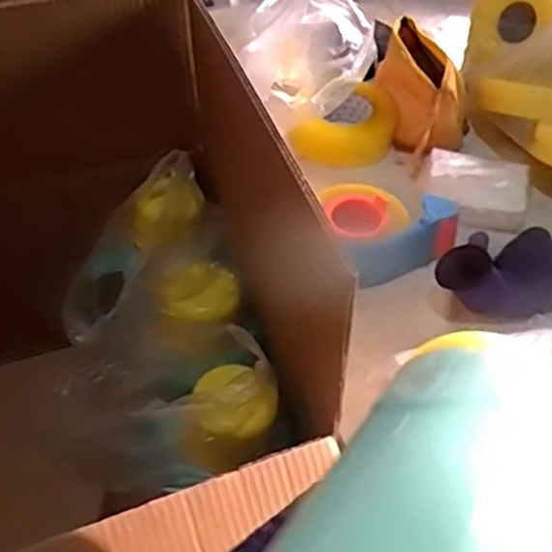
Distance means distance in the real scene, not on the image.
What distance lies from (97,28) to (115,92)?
0.266 ft

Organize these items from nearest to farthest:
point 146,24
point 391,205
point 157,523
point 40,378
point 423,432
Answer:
1. point 423,432
2. point 157,523
3. point 146,24
4. point 391,205
5. point 40,378

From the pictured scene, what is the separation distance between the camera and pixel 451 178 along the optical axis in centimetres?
81.5

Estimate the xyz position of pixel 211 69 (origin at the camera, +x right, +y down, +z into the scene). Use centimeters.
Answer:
(-7.0, -22.4, 76.5)

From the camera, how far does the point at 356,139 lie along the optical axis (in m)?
0.907

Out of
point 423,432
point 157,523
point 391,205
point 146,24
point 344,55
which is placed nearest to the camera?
point 423,432

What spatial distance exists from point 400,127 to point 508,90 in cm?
13.8

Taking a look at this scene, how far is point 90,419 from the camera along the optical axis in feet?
2.010

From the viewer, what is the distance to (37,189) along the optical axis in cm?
83.6

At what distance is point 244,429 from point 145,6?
1.377 feet

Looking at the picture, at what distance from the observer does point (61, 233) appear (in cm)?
88.7

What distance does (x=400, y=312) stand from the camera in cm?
75.4

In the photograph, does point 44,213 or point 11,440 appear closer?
point 44,213

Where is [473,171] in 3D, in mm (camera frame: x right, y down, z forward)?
(230, -122, 818)

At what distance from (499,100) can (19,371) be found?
29.10 inches

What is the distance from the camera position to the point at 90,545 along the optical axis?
548 mm

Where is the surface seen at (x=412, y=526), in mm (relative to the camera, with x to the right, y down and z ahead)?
(61, 111, 314)

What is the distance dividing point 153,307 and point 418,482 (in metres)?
0.440

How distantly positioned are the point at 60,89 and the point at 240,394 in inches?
15.52

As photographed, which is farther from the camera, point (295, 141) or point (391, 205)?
point (295, 141)

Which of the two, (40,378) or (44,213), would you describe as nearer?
(44,213)

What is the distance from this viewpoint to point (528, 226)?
0.800 meters

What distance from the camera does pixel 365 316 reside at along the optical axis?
0.756 meters
